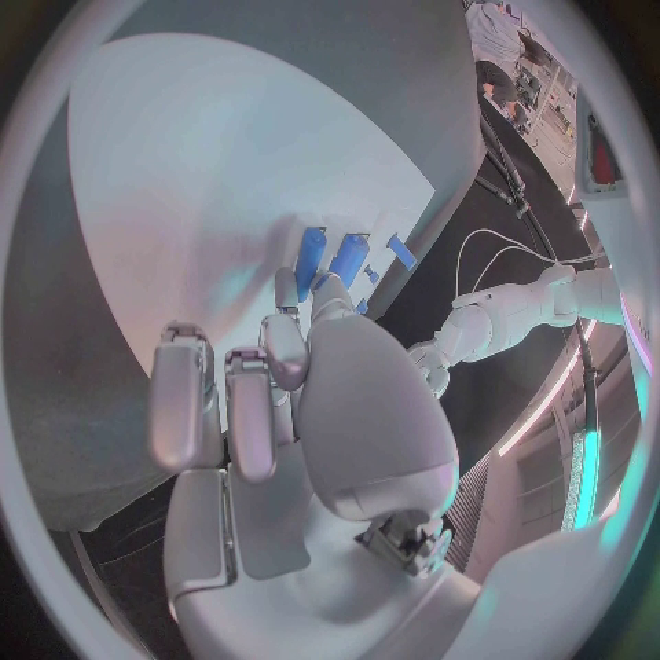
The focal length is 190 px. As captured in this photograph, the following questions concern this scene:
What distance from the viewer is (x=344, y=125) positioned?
8.5 centimetres

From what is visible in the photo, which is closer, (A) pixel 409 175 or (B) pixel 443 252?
(A) pixel 409 175

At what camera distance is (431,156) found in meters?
0.167

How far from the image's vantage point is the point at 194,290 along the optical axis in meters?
0.092

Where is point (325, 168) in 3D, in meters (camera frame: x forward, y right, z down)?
(0.099, 0.001, -0.080)

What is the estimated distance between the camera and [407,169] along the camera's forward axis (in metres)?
0.156

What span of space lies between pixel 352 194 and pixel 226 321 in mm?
125

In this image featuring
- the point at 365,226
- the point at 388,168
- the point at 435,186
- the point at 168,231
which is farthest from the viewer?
the point at 435,186

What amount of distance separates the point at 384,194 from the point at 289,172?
114 millimetres

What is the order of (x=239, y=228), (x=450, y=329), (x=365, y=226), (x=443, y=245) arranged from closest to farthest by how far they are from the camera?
(x=239, y=228) < (x=365, y=226) < (x=450, y=329) < (x=443, y=245)

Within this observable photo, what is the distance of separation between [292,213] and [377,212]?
0.107 meters

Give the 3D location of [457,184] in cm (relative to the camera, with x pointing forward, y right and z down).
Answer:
(32.2, 31.9, -27.5)

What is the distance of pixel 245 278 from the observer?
116 mm

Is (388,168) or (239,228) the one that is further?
(388,168)

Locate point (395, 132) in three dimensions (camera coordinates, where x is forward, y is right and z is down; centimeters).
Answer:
(11.1, 5.8, -12.8)

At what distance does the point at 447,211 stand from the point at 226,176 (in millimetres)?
564

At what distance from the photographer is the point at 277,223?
10.4cm

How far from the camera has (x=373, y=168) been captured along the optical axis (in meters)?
0.125

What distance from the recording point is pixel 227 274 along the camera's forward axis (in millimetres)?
102

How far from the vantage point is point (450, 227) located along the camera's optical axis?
21.03 inches

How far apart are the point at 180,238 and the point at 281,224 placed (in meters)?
0.059
